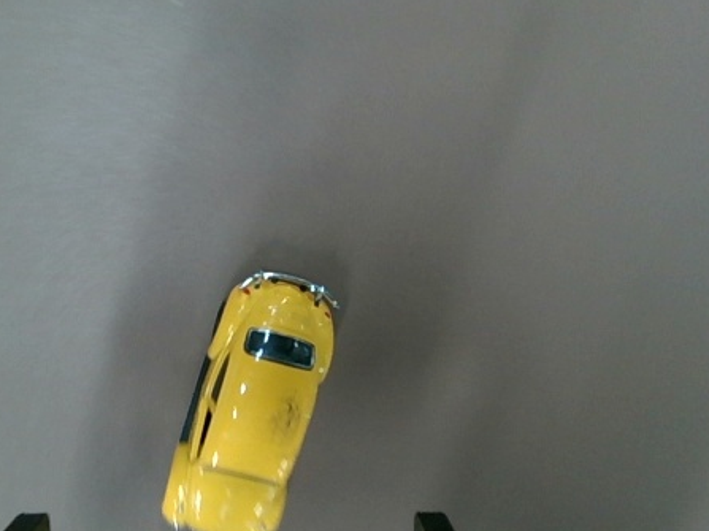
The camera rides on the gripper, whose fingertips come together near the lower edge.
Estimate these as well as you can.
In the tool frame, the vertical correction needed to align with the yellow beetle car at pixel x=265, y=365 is 3.2 cm up.
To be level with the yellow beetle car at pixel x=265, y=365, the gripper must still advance 5.4 cm.
